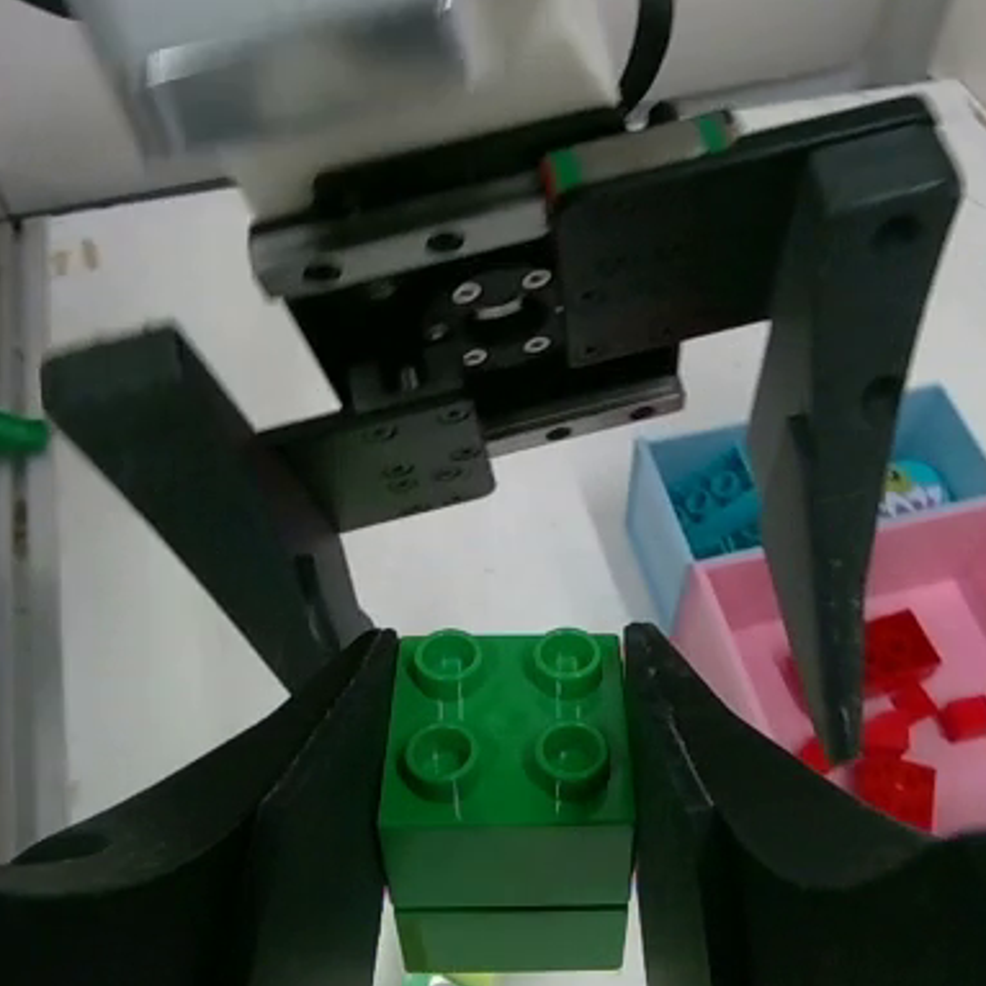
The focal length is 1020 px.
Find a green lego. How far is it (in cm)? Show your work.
Pixel: (505, 771)
Endpoints: (503, 638), (509, 908)
Span in the image = sqrt((509 - 503)**2 + (908 - 638)**2) = 270 px
Real span ~ 3.6 cm
Depth = focal length * real span / span in the image = 1020 * 3.6 / 270 = 13.6 cm
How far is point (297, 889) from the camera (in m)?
0.08
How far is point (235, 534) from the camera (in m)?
0.17
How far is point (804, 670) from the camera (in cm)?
21.1
